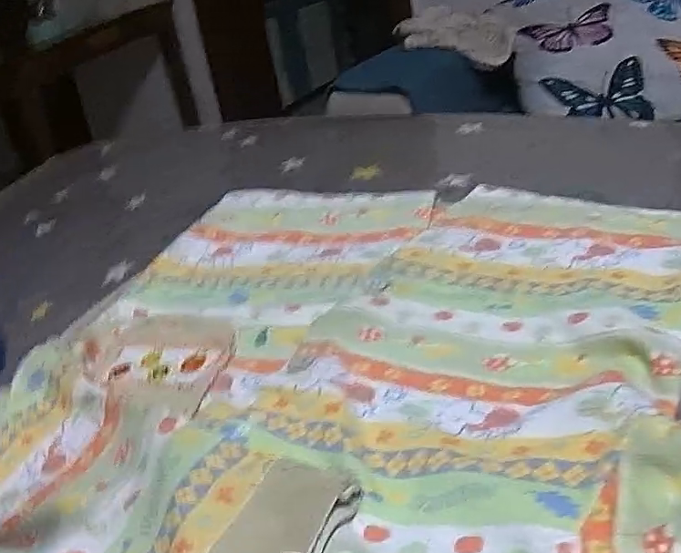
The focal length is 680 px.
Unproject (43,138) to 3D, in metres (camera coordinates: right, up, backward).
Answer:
(-0.961, 0.473, -2.010)

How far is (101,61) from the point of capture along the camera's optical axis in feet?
8.922

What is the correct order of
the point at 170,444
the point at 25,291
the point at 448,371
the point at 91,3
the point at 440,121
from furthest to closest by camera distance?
the point at 91,3 → the point at 440,121 → the point at 25,291 → the point at 448,371 → the point at 170,444

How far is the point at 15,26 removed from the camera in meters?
2.606

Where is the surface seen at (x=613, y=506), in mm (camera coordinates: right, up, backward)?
(80, -66, -179)

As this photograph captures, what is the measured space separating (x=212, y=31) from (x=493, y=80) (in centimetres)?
132.4

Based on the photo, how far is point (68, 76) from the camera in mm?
2787

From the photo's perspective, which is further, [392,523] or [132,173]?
[132,173]

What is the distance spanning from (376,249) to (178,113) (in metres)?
2.493

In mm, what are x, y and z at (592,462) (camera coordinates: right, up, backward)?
(77, -57, -193)

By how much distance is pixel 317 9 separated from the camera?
3.340 m

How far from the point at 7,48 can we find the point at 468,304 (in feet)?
8.635

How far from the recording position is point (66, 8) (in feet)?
8.711

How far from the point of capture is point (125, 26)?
2.269 meters

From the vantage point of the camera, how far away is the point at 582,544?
171mm

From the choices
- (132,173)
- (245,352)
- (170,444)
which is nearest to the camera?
(170,444)

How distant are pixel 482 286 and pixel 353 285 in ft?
0.228

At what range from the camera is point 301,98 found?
3.309 metres

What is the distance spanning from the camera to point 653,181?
1.302ft

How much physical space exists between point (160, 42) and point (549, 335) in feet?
8.354

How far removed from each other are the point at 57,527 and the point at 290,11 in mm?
3219

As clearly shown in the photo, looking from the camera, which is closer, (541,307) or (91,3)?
(541,307)

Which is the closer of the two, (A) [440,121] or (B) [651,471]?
(B) [651,471]
